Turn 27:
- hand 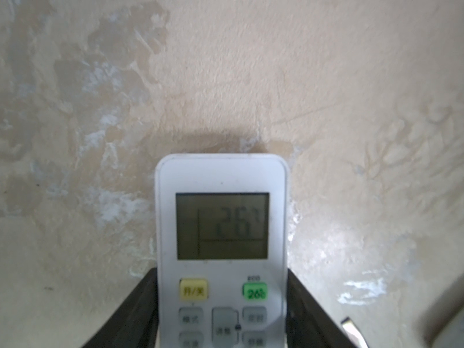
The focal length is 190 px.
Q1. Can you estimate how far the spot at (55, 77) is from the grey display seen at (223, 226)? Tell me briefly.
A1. 3.9 inches or so.

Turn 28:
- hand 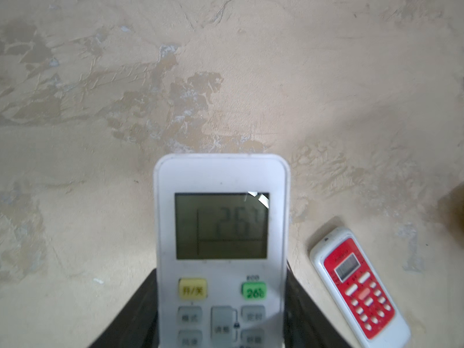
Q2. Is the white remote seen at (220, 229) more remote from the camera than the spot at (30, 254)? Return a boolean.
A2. False

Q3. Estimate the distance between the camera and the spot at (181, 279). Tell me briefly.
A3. Roughly 3.1 inches.

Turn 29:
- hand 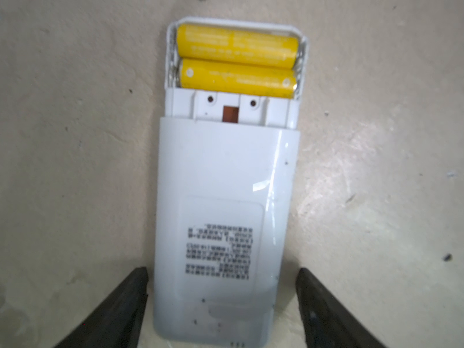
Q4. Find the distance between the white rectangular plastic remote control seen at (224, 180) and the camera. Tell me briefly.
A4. 2.9 inches or so.

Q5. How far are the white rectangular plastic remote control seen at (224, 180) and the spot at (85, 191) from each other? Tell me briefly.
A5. About 2.8 inches, straight-line.

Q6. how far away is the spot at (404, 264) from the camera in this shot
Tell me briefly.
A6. Maybe 3.9 inches.

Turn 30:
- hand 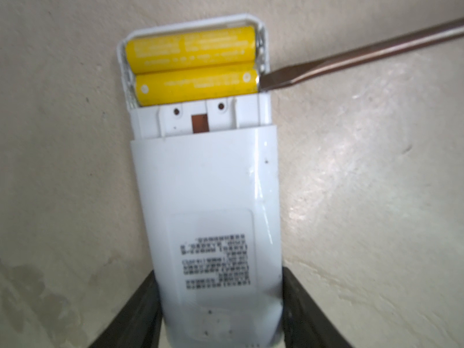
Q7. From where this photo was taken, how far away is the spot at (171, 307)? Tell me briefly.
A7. Maybe 3.1 inches.

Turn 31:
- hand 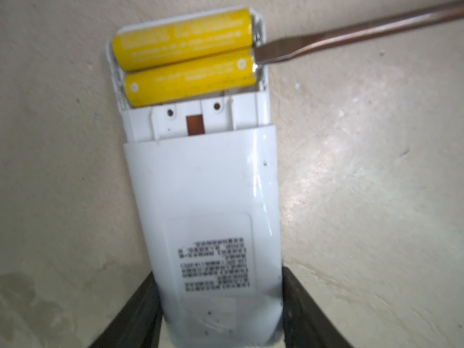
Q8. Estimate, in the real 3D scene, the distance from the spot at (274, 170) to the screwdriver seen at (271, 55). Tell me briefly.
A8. I'd say 1.4 inches.

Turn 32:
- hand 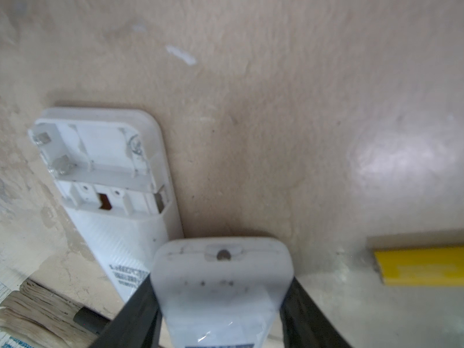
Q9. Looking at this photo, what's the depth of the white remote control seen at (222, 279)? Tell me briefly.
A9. About 2.7 inches from the camera.

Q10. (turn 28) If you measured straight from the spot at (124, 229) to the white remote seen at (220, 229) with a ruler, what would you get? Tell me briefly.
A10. Looks like 5.9 inches.

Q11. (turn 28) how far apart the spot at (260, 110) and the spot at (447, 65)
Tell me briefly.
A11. It comes to 11.0 inches.

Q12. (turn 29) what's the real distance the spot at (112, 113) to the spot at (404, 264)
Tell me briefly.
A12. Close to 6.0 inches.

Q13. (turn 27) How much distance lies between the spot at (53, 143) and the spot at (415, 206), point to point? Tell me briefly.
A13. I'd say 7.1 inches.

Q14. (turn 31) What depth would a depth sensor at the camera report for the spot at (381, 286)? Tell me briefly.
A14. Looks like 3.8 inches.

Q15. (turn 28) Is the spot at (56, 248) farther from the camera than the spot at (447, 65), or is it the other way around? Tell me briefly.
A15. It's the spot at (447, 65).

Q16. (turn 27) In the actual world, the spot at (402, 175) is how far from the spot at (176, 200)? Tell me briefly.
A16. It comes to 4.3 inches.

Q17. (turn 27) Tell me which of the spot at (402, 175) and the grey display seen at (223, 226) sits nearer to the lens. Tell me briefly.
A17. I'd say the grey display seen at (223, 226).

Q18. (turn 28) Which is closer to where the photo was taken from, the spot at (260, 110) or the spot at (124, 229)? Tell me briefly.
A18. The spot at (124, 229) is closest.

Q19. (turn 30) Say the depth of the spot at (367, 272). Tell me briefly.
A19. The depth is 3.6 inches.

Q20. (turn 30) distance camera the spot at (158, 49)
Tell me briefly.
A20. Depth: 2.5 inches.

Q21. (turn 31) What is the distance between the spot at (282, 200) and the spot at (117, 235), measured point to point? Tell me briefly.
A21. I get 2.8 inches.

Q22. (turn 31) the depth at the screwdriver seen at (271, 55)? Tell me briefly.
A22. It's about 2.5 inches away.

